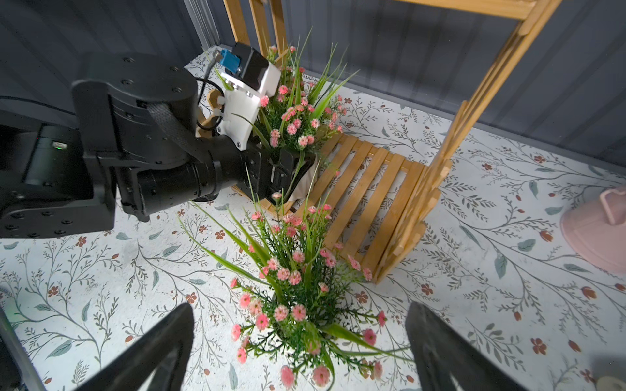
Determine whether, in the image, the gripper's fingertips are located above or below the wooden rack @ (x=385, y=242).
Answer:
below
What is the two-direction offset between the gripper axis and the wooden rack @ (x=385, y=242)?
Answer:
121 millimeters to the right, then 123 millimeters down
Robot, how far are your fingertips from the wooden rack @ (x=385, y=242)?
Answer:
267 millimeters
